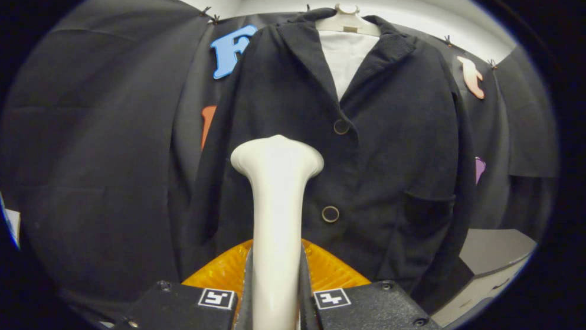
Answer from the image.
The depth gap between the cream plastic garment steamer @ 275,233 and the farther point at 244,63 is 20.0 cm.
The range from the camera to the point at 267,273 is 9.6 cm.
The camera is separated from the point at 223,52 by 72.0 cm.
